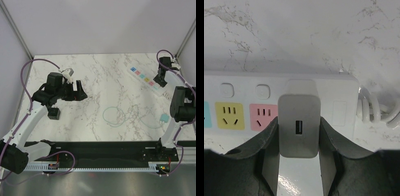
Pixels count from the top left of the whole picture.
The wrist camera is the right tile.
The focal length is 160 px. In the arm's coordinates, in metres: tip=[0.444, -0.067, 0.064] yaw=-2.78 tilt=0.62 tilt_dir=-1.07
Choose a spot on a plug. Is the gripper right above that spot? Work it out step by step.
Plug: pixel (298, 118)
Going straight down, the gripper lands at: (299, 120)
Error right in the image ≈ 0.001 m
Error up in the image ≈ 0.011 m
Image right, in the arm's axes = (cos(yaw), sin(yaw)) = (cos(-2.78), sin(-2.78)) = (-0.935, -0.354)
Image up, in the arm's axes = (-sin(yaw), cos(yaw)) = (0.354, -0.935)
Move = error right × image right + error up × image up = 0.001 × (-0.935, -0.354) + 0.011 × (0.354, -0.935) = (0.003, -0.011) m
Goal = tip + move = (0.444, -0.067) + (0.003, -0.011) = (0.447, -0.078) m
Distance to move = √(0.003² + (-0.011)²) = 0.011 m
Lined up (within 0.02 m)? 0.011 < 0.02, so yes
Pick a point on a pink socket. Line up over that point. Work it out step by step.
Pink socket: pixel (263, 116)
Going straight down, the gripper lands at: (299, 120)
Error right in the image ≈ -0.047 m
Error up in the image ≈ -0.010 m (as if seen from straight overhead; perspective puts the point's pixel above the landing spot)
Image right, in the arm's axes = (cos(yaw), sin(yaw)) = (cos(-2.78), sin(-2.78)) = (-0.935, -0.354)
Image up, in the arm's axes = (-sin(yaw), cos(yaw)) = (0.354, -0.935)
Move = error right × image right + error up × image up = -0.047 × (-0.935, -0.354) + (-0.010) × (0.354, -0.935) = (0.040, 0.026) m
Goal = tip + move = (0.444, -0.067) + (0.040, 0.026) = (0.484, -0.041) m
Distance to move = √(0.040² + 0.026²) = 0.048 m
Lined up before the move (within 0.02 m)? 0.048 ≥ 0.02, so no
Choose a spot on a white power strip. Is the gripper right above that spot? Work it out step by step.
White power strip: pixel (343, 106)
Going straight down, the gripper lands at: (299, 120)
Error right in the image ≈ 0.046 m
Error up in the image ≈ 0.003 m
Image right, in the arm's axes = (cos(yaw), sin(yaw)) = (cos(-2.78), sin(-2.78)) = (-0.935, -0.354)
Image up, in the arm's axes = (-sin(yaw), cos(yaw)) = (0.354, -0.935)
Move = error right × image right + error up × image up = 0.046 × (-0.935, -0.354) + 0.003 × (0.354, -0.935) = (-0.042, -0.019) m
Goal = tip + move = (0.444, -0.067) + (-0.042, -0.019) = (0.402, -0.086) m
Distance to move = √((-0.042)² + (-0.019)²) = 0.046 m
Lined up (within 0.02 m)? 0.046 ≥ 0.02, so no
